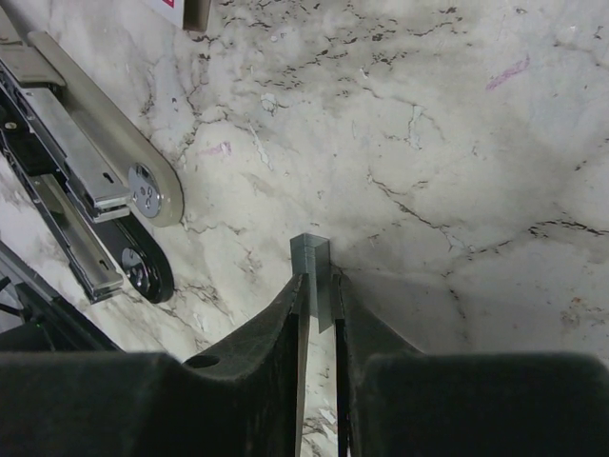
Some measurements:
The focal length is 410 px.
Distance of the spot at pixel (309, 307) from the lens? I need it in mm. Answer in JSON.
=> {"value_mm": 147}
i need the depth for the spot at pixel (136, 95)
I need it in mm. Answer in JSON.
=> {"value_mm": 211}
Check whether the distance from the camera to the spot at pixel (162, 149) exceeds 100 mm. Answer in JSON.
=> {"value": true}
